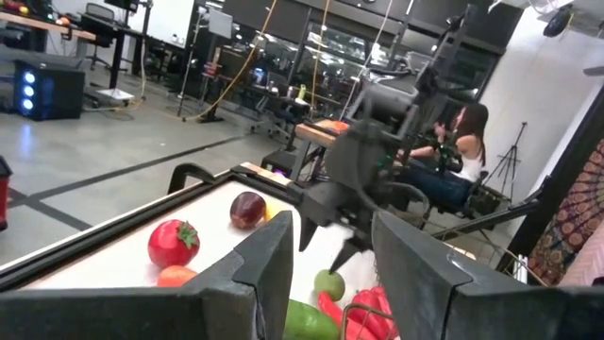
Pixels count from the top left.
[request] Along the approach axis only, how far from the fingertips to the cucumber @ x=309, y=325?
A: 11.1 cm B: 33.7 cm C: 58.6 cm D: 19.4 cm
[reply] D
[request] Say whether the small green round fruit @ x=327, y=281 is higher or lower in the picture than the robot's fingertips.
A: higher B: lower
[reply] B
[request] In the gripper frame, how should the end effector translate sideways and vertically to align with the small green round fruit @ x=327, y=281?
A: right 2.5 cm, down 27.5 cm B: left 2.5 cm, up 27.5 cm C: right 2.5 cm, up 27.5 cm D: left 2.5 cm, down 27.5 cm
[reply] A
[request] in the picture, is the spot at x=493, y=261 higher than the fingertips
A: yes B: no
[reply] B
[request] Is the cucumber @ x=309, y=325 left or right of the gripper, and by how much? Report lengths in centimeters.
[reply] left 0.6 cm
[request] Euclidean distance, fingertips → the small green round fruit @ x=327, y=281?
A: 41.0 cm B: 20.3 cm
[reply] A
